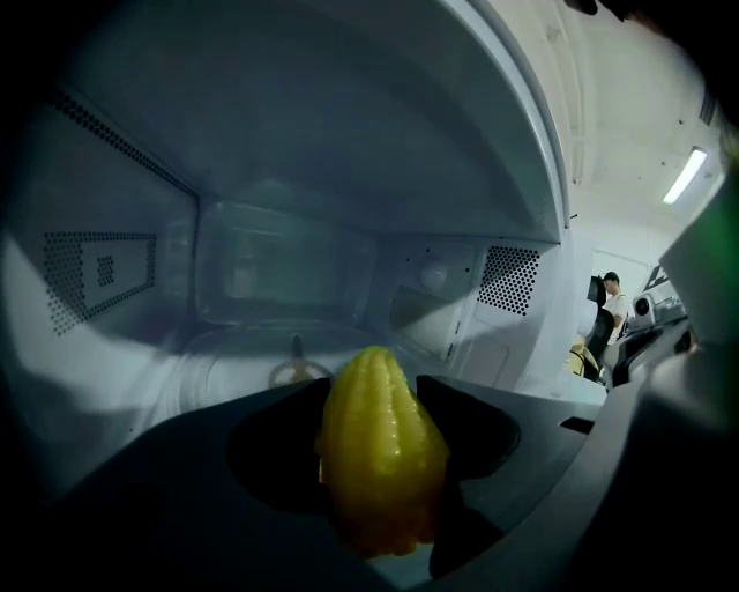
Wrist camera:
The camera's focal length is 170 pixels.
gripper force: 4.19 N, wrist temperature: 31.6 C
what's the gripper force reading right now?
the gripper force is 4.19 N.
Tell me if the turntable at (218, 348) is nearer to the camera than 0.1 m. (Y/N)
N.
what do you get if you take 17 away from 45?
45 minus 17 is 28.
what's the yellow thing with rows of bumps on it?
it looks like a piece of corn, maybe a toy one.
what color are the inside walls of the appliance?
the inside walls are a pale grayish white.
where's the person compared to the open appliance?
the person is off in the background, to the right of the appliance.
